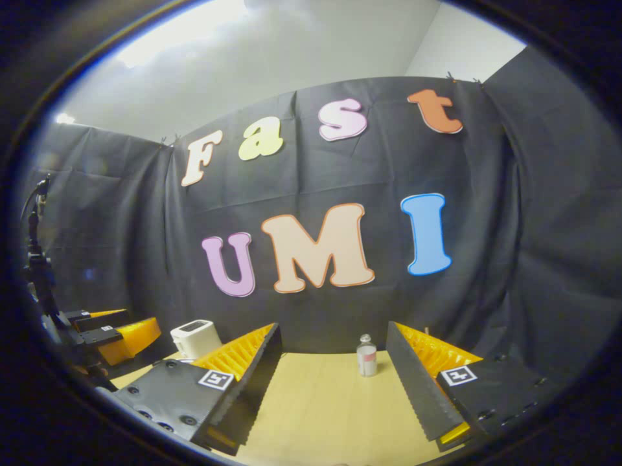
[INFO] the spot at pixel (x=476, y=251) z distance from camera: 0.590 m.
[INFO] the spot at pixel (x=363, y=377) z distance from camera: 0.524 m.
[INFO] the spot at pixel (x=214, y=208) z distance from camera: 0.874 m.
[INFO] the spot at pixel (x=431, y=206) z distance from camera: 0.651 m.
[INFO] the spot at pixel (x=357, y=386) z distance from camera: 0.474 m.
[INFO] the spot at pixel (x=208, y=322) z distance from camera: 0.833 m.
